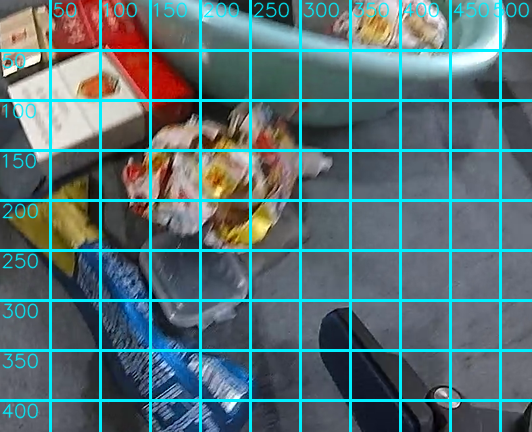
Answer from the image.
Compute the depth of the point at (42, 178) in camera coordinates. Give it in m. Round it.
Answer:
about 0.17 metres
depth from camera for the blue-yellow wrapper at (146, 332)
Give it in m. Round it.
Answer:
about 0.14 metres
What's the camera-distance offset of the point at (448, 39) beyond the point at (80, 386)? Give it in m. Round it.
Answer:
about 0.08 metres
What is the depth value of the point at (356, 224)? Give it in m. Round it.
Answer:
about 0.22 metres
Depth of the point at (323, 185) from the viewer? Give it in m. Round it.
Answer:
about 0.22 metres
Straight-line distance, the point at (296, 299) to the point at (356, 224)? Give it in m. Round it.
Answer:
about 0.06 metres
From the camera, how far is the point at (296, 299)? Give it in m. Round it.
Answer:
about 0.19 metres
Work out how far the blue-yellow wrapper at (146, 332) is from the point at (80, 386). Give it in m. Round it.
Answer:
about 0.05 metres
